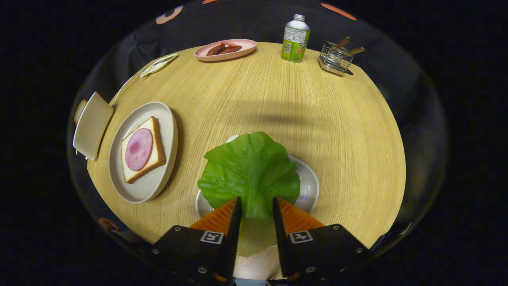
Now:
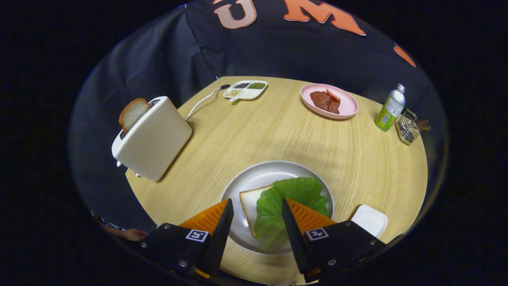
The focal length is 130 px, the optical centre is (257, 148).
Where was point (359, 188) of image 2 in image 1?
[233, 118]
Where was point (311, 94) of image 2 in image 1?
[209, 50]
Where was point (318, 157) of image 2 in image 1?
[187, 96]
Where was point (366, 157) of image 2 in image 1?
[250, 84]
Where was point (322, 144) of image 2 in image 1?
[195, 85]
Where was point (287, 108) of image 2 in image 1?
[181, 67]
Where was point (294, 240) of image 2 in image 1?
on the gripper
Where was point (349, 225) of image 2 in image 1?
on the gripper
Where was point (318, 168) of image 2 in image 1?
[183, 106]
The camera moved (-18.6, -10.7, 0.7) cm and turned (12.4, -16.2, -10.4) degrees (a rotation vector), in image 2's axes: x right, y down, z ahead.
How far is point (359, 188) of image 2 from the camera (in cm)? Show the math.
Match in image 1: (233, 118)
Lens distortion: too large to triangulate
Estimated depth ≈ 19.6 cm
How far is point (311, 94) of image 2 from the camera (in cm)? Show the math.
Match in image 1: (209, 50)
Lens distortion: too large to triangulate
Estimated depth ≈ 38.4 cm
